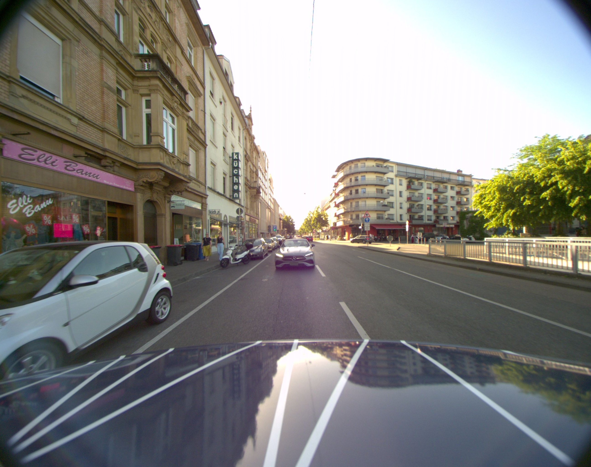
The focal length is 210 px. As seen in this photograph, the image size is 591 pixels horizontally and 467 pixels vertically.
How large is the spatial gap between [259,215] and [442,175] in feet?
167

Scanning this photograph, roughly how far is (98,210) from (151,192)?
6.89 feet

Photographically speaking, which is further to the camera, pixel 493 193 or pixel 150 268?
pixel 493 193

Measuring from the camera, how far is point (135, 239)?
8606 mm

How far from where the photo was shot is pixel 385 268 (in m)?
10.2

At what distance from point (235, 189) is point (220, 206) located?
11.1ft

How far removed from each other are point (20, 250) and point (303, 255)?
8.62 metres

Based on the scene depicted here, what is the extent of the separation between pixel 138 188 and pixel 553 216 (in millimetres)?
25716

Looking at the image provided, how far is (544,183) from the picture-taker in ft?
49.4

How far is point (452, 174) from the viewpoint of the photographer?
189 feet

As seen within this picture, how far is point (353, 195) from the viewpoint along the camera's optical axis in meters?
45.6

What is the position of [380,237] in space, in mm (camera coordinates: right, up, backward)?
(17767, -360, -43776)

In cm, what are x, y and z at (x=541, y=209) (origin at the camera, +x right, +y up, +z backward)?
(1808, 197, -1534)

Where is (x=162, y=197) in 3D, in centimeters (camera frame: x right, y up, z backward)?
(-673, 194, -1045)

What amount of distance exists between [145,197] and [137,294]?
25.6ft

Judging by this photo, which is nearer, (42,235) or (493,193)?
(42,235)

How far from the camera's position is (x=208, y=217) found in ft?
52.7

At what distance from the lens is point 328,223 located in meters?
65.5

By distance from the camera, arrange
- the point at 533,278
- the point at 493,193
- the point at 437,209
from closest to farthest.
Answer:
the point at 533,278 → the point at 493,193 → the point at 437,209

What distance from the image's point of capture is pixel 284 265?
9188 mm

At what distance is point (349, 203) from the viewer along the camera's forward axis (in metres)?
48.1

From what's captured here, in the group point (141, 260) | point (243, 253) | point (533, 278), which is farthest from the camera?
point (243, 253)
